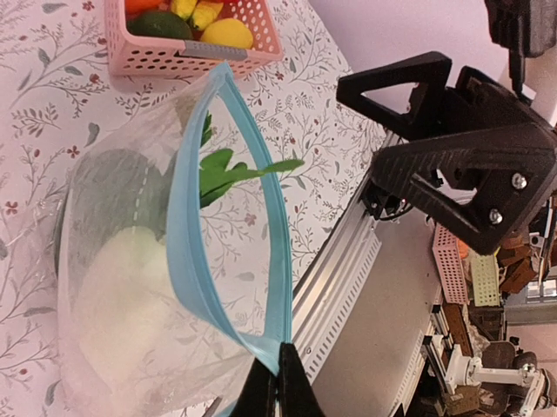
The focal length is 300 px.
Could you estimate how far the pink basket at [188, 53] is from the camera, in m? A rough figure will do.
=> about 0.26 metres
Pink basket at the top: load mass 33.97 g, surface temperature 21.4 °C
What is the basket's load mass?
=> The basket's load mass is 33.97 g.
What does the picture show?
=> A black robotic gripper holds a clear plastic bag with a light blue rim over a table with a floral cloth, near a pink basket of produce.
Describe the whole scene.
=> A clear bag with a light blue rim, containing something pale and some green leaves, sits on a white cloth with a floral pattern. A pink basket of colorful produce is at the top, and black gripper parts are at the right and bottom. Beyond the table edge, more baskets and assorted items are visible in the background.
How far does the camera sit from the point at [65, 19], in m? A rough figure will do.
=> about 0.24 metres
